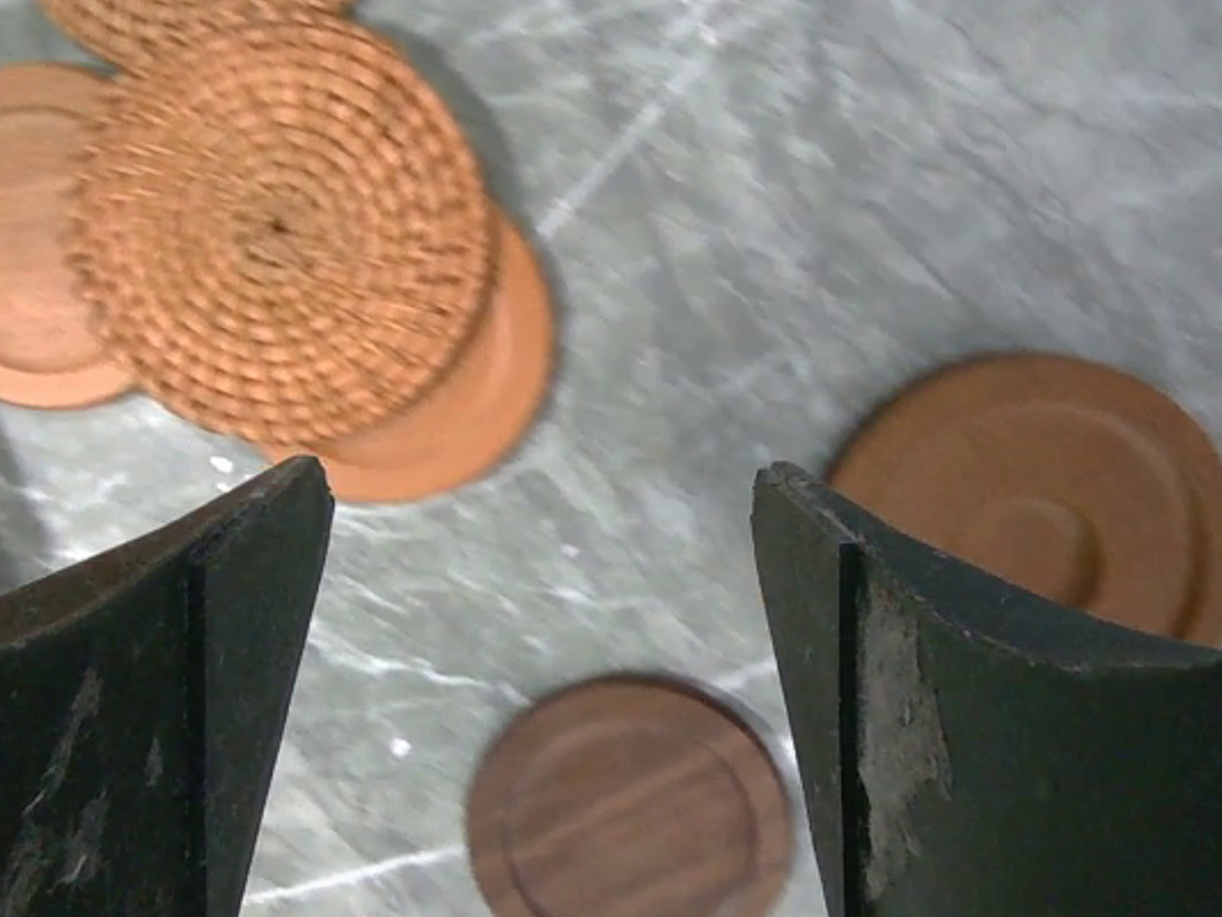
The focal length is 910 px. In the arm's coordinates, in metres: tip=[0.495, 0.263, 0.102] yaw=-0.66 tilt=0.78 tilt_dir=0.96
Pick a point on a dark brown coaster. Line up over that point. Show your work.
Dark brown coaster: at (627, 803)
Where the gripper would land: (581, 397)
Error right in the image ≈ 0.012 m
Error up in the image ≈ -0.112 m
Image right, in the arm's axes = (cos(yaw), sin(yaw)) = (cos(-0.66), sin(-0.66)) = (0.790, -0.613)
Image up, in the arm's axes = (-sin(yaw), cos(yaw)) = (0.613, 0.790)
Move = error right × image right + error up × image up = 0.012 × (0.790, -0.613) + (-0.112) × (0.613, 0.790) = (-0.059, -0.096) m
Goal = tip + move = (0.495, 0.263) + (-0.059, -0.096) = (0.436, 0.167) m
Distance to move = √((-0.059)² + (-0.096)²) = 0.113 m
Lined up to begin with (within 0.02 m)? 0.113 ≥ 0.02, so no
